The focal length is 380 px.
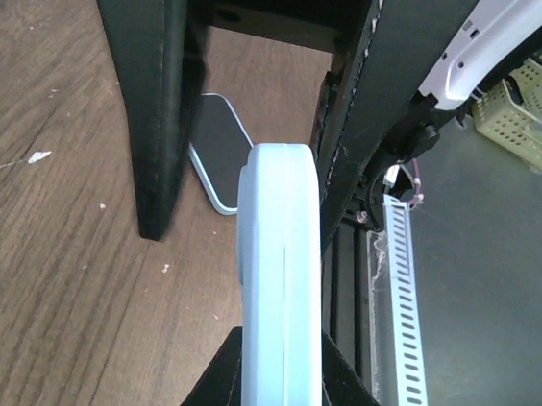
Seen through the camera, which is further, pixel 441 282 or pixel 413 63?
pixel 441 282

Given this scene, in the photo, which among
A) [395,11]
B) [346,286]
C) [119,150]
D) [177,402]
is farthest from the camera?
[346,286]

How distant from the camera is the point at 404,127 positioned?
404 mm

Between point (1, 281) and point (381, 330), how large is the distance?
34.3 cm

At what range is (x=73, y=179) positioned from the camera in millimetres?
332

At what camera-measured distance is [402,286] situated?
0.437m

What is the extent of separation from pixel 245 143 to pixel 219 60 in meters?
0.150

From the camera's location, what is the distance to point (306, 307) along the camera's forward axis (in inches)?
2.24

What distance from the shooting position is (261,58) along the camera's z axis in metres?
0.554

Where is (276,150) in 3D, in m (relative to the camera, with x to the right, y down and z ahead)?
(0.001, -0.009, 0.067)

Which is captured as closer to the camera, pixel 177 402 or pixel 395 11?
pixel 395 11

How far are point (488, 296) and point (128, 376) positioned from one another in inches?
18.11

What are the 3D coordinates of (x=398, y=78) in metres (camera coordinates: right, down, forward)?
(0.028, -0.027, 0.082)

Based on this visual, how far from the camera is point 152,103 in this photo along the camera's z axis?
85mm

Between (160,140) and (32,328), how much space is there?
0.246 m

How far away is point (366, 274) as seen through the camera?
0.421 m

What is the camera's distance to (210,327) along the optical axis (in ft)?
1.039

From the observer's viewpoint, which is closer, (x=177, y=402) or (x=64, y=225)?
(x=177, y=402)

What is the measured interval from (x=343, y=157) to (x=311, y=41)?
6.4 centimetres

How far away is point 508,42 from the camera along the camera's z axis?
0.329 metres

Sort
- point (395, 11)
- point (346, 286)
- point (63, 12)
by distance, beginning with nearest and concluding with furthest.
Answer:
point (395, 11) → point (346, 286) → point (63, 12)

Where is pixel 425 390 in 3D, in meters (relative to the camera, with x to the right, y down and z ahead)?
(0.158, 0.192, 0.376)
